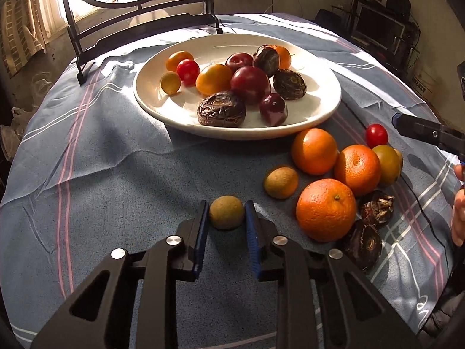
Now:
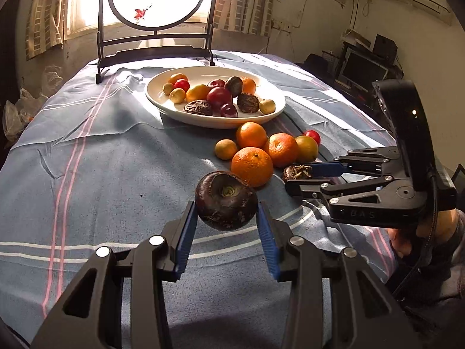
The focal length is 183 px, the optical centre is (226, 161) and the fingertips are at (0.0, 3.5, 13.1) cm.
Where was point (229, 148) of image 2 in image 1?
[290, 184]
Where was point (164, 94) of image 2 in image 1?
[164, 94]
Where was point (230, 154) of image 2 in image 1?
[291, 191]
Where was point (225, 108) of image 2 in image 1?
[269, 103]
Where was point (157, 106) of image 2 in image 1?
[156, 117]
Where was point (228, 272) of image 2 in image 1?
out of view
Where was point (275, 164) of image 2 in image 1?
[356, 197]
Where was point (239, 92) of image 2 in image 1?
[276, 70]
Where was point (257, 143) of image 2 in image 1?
[327, 165]
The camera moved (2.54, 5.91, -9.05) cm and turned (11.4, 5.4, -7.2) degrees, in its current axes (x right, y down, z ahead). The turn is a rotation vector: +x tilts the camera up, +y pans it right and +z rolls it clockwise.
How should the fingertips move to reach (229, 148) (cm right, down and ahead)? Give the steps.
In image 1: (290, 184)
Lens distortion: small
Corrected for the turn = (290, 184) rotated by (-11.4, -5.4, 7.2) degrees = (268, 228)
Disparity in y = 228 − 148 = 80 px
Pixels from centre = 228 − 161 = 67 px
Depth = (focal length × move down − pixels from centre × move ahead) / disparity = (183 × 5.91 − 67 × (-9.05)) / 80 = (1081.53 − (-606.35)) / 80 = 1687.88 / 80 = 21.1 cm
Right of the camera = (x − centre x) × depth / focal length = (229 − 226) × 21.1 / 183 = 0.3 cm
Down from the camera = (y − centre y) × depth / focal length = (148 − 161) × 21.1 / 183 = -1.5 cm
Offset = (right, down, depth) − fingertips = (0.3, -1.5, 21.1) − (0.0, 3.5, 13.1) = (0.3, -5.0, 8.0) cm
Is that point where the fingertips would close? no
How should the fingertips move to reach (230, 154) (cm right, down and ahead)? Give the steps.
In image 1: (291, 191)
Lens distortion: small
Corrected for the turn = (291, 191) rotated by (-11.4, -5.4, 7.2) degrees = (269, 236)
Disparity in y = 236 − 154 = 82 px
Pixels from centre = 236 − 161 = 75 px
Depth = (focal length × move down − pixels from centre × move ahead) / disparity = (183 × 5.91 − 75 × (-9.05)) / 82 = (1081.53 − (-678.75)) / 82 = 1760.28 / 82 = 21.5 cm
Right of the camera = (x − centre x) × depth / focal length = (230 − 226) × 21.5 / 183 = 0.5 cm
Down from the camera = (y − centre y) × depth / focal length = (154 − 161) × 21.5 / 183 = -0.8 cm
Offset = (right, down, depth) − fingertips = (0.5, -0.8, 21.5) − (0.0, 3.5, 13.1) = (0.5, -4.3, 8.4) cm
Is that point where the fingertips would close? no
